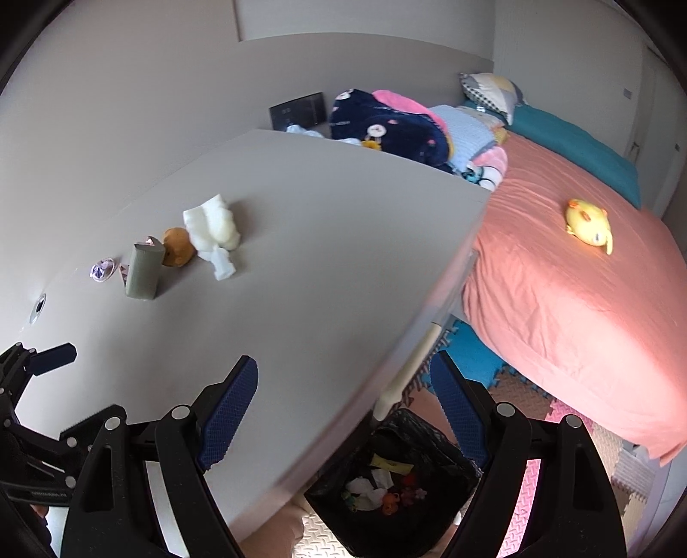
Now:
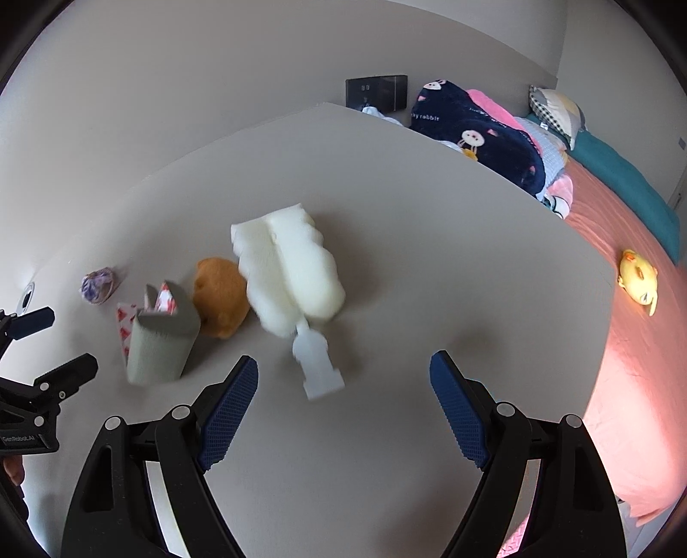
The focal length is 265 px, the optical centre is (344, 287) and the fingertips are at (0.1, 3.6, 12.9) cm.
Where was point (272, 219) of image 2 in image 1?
[204, 205]
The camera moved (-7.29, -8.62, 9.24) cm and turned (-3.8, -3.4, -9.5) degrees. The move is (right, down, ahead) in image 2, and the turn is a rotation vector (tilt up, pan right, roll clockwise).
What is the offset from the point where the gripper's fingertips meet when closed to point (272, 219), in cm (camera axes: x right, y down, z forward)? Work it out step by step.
Match in image 1: (204, 205)
Lens distortion: too large to triangulate
Depth by eye ≈ 15.4 cm
Right of the camera ≈ -4.4 cm
Down from the camera ≈ -4.2 cm
Offset = (right, down, depth) - fingertips = (-4.4, -4.2, 15.4) - (0.1, 3.6, 12.9) = (-4.5, -7.8, 2.5) cm
Would the fingertips close on that exact spot? no
